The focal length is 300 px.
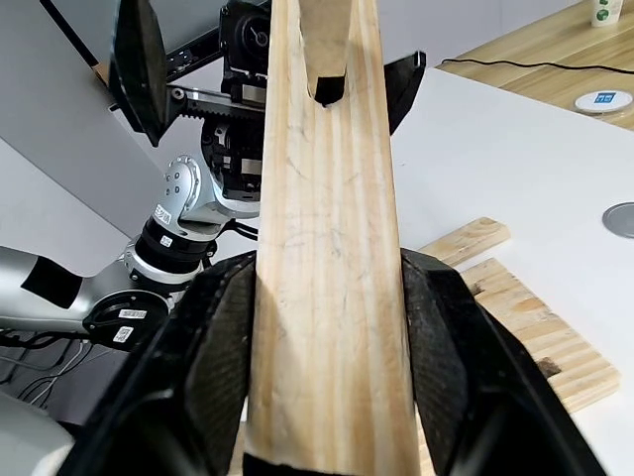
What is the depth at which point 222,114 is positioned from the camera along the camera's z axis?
0.165 meters

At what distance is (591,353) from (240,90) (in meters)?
0.307

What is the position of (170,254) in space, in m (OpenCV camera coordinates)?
(-0.145, 0.006, 0.287)

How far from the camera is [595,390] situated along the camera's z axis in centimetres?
21.3

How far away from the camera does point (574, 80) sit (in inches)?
22.26

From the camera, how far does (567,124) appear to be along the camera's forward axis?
467 millimetres

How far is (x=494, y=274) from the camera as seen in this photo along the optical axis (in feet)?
1.017

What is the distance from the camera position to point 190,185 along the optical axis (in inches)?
9.63

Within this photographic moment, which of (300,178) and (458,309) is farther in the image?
(300,178)

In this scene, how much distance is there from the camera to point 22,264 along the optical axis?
0.917ft

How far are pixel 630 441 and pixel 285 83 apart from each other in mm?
310

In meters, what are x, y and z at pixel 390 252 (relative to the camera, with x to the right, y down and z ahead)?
(0.019, 0.001, 0.086)

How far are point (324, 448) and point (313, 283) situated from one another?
39 millimetres

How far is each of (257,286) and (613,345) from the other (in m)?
0.313

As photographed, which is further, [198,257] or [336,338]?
[198,257]

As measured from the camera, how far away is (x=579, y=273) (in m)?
0.300

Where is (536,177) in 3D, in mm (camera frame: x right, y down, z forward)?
(295, -98, 416)

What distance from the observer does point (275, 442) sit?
0.072m

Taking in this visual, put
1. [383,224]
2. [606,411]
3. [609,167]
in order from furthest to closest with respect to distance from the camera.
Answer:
[609,167] > [606,411] > [383,224]

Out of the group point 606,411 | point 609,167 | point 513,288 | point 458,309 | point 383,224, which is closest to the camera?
point 458,309

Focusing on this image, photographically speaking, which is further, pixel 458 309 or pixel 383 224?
pixel 383 224

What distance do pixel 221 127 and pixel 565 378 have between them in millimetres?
293

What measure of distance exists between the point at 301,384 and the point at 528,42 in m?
1.062
